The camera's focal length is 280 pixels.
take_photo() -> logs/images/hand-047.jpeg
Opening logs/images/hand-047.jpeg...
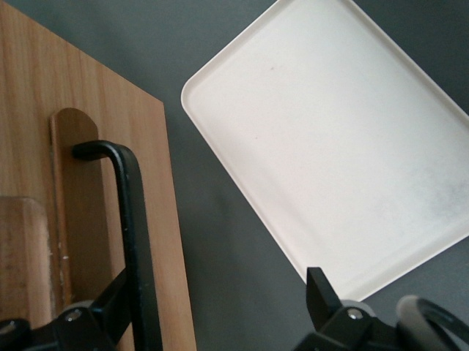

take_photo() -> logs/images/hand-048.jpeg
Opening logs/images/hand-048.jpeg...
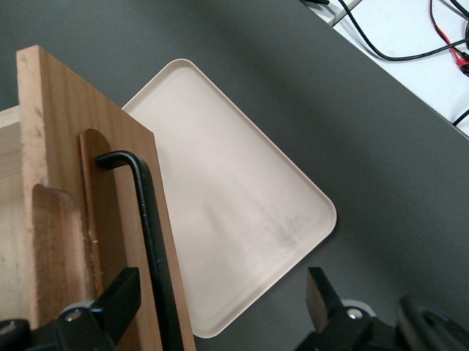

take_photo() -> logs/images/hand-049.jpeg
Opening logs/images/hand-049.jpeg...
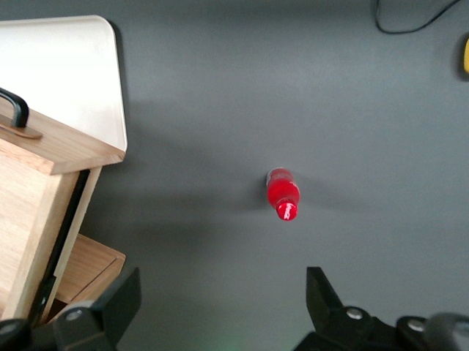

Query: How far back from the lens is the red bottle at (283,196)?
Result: Depth: 413 mm.
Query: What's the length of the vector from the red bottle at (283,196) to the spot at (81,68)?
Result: My estimate is 461 mm.
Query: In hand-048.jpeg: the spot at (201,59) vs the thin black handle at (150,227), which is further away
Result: The more distant is the spot at (201,59).
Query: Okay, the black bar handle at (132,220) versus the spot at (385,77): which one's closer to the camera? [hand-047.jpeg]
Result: The black bar handle at (132,220) is closer.
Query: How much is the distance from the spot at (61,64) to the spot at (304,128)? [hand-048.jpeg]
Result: Around 324 mm.
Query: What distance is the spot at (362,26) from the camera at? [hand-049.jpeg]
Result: 495 mm, roughly.
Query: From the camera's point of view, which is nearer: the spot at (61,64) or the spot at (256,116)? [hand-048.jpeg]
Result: The spot at (61,64) is the nearer one.
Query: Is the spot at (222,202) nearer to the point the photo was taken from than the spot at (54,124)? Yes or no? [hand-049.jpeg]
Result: No.
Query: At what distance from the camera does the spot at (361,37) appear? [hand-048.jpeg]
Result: The depth is 436 mm.
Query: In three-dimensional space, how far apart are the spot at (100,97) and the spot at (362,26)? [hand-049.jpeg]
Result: They're about 507 mm apart.
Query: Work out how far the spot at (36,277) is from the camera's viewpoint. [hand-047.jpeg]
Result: Its depth is about 128 mm.
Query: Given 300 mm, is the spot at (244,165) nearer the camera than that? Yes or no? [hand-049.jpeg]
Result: No.
